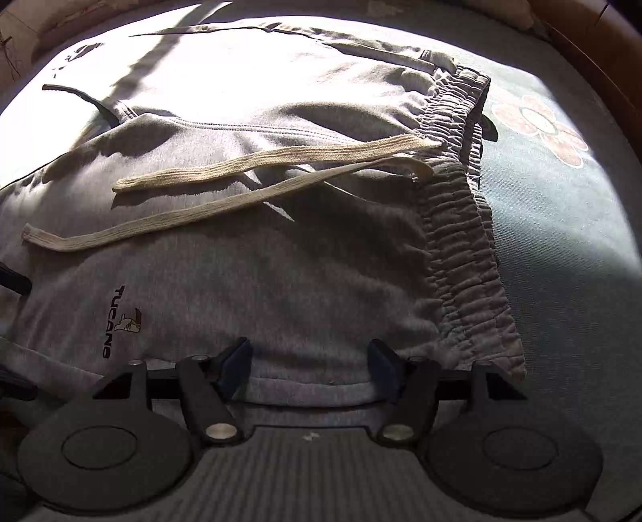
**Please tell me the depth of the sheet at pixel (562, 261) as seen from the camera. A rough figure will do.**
approximately 0.17 meters

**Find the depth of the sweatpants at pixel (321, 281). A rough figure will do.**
approximately 0.17 meters

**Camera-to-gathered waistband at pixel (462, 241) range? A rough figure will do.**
approximately 0.15 meters

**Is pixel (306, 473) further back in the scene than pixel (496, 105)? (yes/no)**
no

